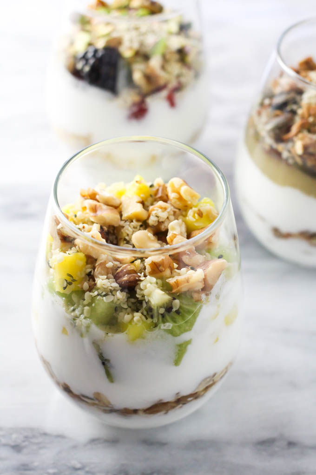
what depth is the blackberry at 500 millimetres
How far does the kiwi chunk located at [181, 315] lie from the point of view of this shot? 351 millimetres
Compute the depth of the chopped walnut located at [187, 281] in camera coordinates. 348 millimetres
